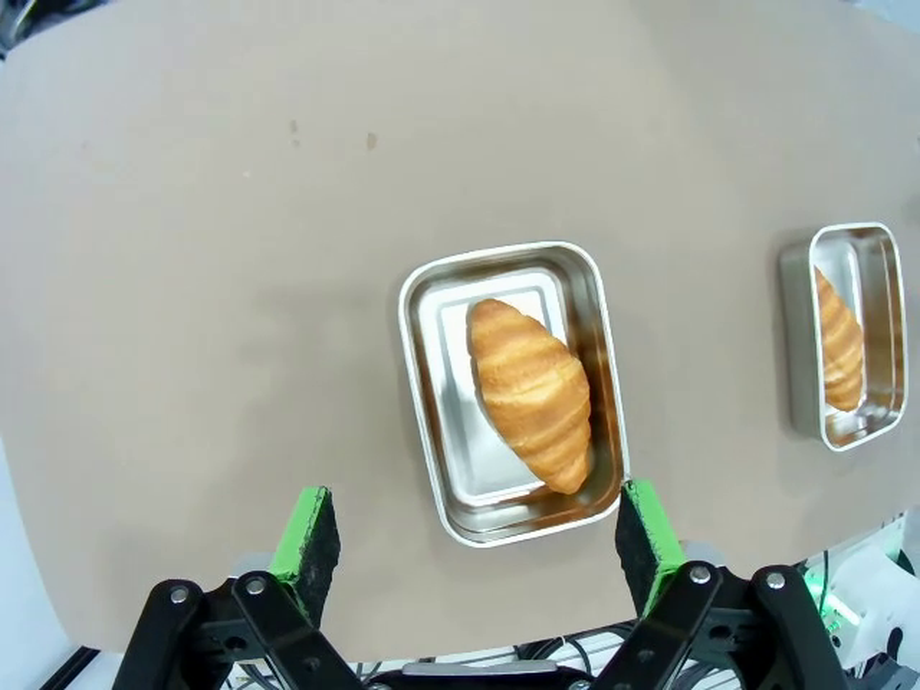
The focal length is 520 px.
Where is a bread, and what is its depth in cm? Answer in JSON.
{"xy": [532, 381], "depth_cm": 32.2}
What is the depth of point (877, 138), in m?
0.386
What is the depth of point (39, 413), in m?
0.340
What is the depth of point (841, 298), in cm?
39.0
